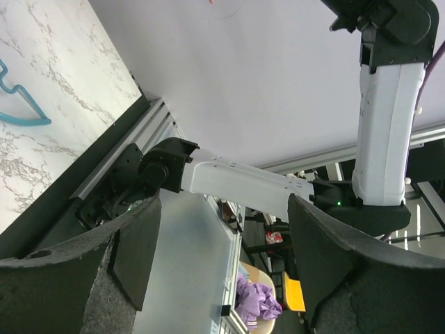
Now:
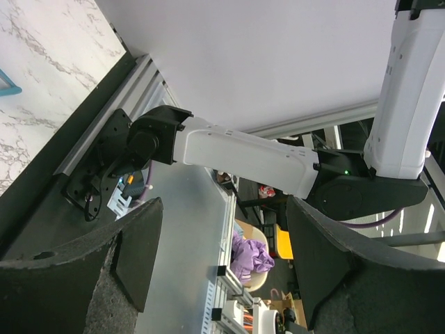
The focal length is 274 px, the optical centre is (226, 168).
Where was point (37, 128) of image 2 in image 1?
[60, 155]
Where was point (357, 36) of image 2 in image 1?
[349, 81]
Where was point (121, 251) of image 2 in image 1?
on the gripper
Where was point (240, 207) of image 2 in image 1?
[246, 253]
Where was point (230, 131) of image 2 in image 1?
[233, 163]
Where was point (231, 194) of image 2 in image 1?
[237, 233]
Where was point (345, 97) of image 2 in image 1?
[343, 136]
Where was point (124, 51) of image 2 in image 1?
[140, 95]
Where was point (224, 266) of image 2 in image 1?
[229, 306]
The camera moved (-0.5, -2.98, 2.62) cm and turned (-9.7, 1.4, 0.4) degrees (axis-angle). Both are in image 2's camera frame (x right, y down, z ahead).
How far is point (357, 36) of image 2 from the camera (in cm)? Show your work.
Same point in image 1: (349, 81)
Lens distortion: small
With the camera's turn undone = (349, 81) rotated by (9.7, -1.4, -0.4) degrees = (349, 27)
Parallax in y = 27 - 36 = -9 px, too small to triangulate
Depth ≈ 56.3 cm
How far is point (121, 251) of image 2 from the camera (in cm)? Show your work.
Same point in image 1: it moves with the camera, so can't triangulate
Depth ≈ 9.1 cm
